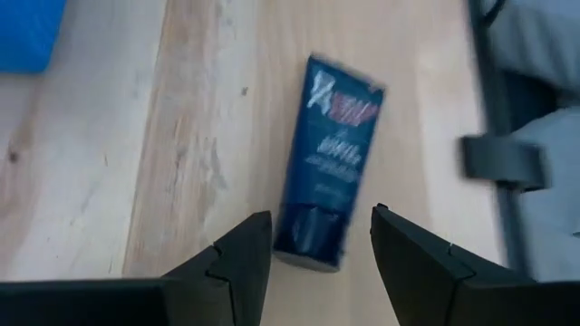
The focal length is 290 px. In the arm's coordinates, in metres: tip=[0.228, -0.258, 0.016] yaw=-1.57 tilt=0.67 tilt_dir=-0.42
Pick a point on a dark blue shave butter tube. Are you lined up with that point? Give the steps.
Dark blue shave butter tube: at (341, 102)
Going straight down, the gripper lands at: (314, 218)
Gap right in the image ≈ 0.016 m
Gap up in the image ≈ 0.053 m
Image right, in the arm's axes = (cos(yaw), sin(yaw)) = (cos(-1.57), sin(-1.57)) = (0.001, -1.000)
Image up, in the arm's axes = (-sin(yaw), cos(yaw)) = (1.000, 0.001)
Move = gap right · image right + gap up · image up = 0.016 · (0.001, -1.000) + 0.053 · (1.000, 0.001) = (0.053, -0.016) m
Goal = tip + move = (0.228, -0.258) + (0.053, -0.016) = (0.281, -0.274) m
Length of the move = √(0.053² + (-0.016)²) = 0.055 m
Lined up (within 0.02 m)? 0.055 ≥ 0.02, so no
